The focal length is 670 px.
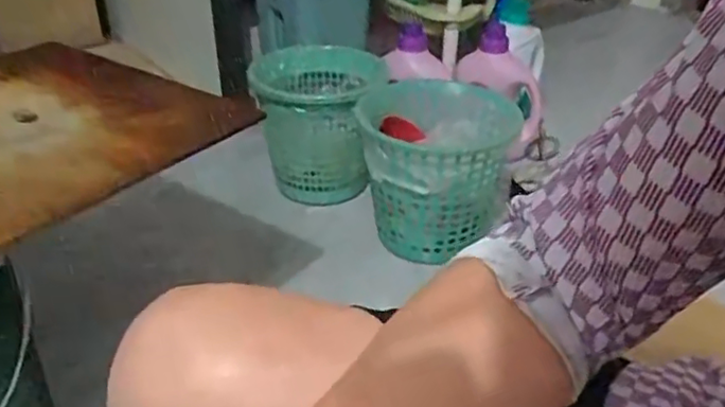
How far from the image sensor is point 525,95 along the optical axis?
4.212 feet

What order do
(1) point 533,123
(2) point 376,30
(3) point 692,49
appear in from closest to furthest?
1. (3) point 692,49
2. (1) point 533,123
3. (2) point 376,30

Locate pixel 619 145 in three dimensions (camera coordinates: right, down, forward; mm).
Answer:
(109, -24, 284)

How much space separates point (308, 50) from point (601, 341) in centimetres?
101.6

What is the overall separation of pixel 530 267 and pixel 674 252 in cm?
6.2

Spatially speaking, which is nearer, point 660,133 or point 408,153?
point 660,133

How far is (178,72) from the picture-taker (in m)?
1.764

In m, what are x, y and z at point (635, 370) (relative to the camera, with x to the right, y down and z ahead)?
(0.151, 0.093, 0.372)

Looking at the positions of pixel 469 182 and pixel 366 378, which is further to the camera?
pixel 469 182

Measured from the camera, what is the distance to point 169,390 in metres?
0.312

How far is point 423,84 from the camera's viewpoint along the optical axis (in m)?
1.078

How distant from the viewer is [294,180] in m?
1.178

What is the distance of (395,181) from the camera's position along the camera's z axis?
967 millimetres

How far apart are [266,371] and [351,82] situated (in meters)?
1.040

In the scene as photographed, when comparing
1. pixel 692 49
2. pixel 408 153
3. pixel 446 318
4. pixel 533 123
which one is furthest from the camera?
pixel 533 123

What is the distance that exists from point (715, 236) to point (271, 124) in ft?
2.926

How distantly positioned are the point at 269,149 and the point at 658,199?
3.007 feet

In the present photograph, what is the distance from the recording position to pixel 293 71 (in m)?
1.242

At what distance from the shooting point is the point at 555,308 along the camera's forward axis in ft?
1.003

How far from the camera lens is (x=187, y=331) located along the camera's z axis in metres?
0.320

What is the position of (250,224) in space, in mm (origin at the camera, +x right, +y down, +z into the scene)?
(-196, 36, 1178)

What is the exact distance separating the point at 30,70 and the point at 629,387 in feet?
2.465

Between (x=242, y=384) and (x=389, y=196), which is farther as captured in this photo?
(x=389, y=196)
